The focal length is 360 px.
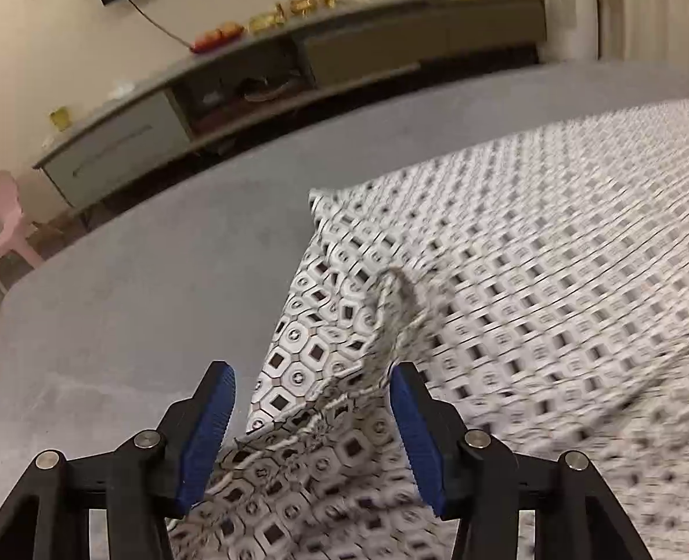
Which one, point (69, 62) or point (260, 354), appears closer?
point (260, 354)

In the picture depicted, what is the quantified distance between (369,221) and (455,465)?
19.2cm

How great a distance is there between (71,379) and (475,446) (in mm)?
289

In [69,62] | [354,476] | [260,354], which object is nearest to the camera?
[354,476]

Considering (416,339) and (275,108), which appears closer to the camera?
(416,339)

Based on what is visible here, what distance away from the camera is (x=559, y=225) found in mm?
207

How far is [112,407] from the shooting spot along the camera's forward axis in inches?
7.69

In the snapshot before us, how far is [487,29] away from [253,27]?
1067mm

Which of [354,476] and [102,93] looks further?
[102,93]

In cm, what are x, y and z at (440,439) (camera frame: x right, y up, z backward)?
(2.4, -3.9, -8.0)

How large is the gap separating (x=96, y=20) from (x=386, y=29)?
1304mm

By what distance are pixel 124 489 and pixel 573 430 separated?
16.5cm

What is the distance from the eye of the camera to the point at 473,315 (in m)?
0.181

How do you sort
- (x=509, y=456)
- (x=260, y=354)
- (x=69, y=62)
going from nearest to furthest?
(x=509, y=456)
(x=260, y=354)
(x=69, y=62)

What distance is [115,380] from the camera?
0.209m

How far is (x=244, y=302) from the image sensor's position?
23.1cm

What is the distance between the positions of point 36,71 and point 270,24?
1179 millimetres

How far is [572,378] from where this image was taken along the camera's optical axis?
0.467 feet

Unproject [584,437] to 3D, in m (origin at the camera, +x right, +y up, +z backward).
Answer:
(0.108, -0.069, -0.121)

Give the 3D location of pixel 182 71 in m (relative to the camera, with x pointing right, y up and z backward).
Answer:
(-0.618, 0.829, -1.128)

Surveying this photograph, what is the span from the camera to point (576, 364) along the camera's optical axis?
146 mm

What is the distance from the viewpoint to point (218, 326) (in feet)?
0.732

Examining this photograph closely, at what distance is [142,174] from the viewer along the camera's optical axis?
4.343 ft
